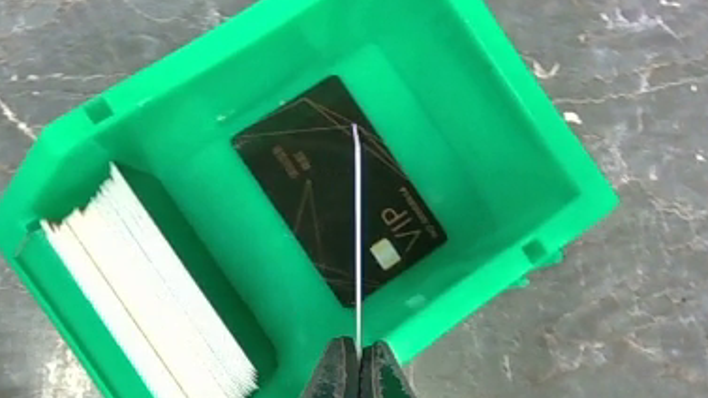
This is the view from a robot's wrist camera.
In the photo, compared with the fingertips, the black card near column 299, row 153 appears higher.
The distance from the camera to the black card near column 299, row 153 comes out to 30.4 centimetres.
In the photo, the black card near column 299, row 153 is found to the left of the gripper.
